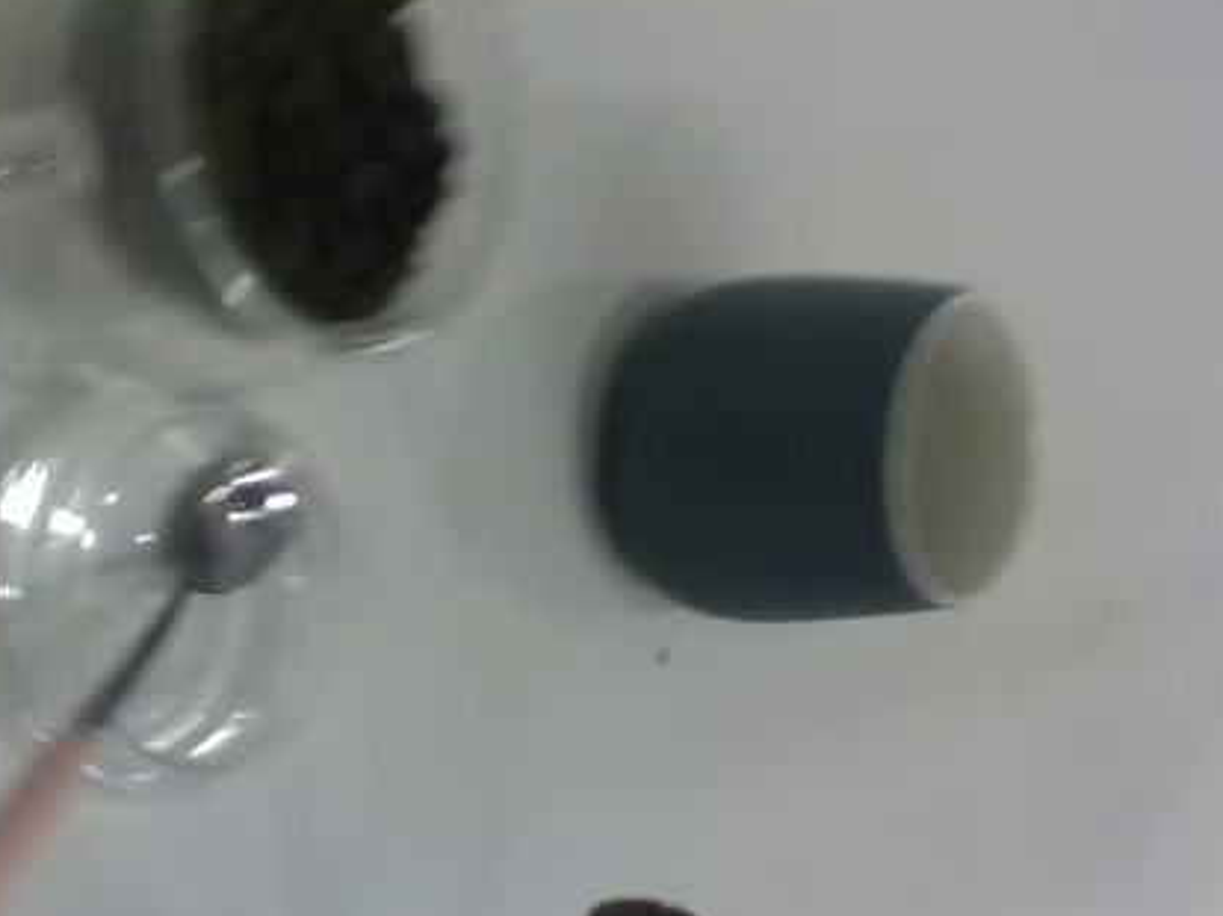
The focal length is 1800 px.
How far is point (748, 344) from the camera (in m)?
0.455
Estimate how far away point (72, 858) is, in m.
0.382
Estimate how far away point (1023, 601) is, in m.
0.692
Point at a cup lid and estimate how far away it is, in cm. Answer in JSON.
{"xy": [134, 586], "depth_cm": 38.5}
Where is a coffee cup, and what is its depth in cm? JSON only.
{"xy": [190, 128], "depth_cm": 29.0}
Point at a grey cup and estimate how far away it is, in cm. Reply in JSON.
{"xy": [799, 444], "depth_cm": 43.7}
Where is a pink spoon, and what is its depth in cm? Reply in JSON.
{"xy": [93, 737], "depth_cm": 38.1}
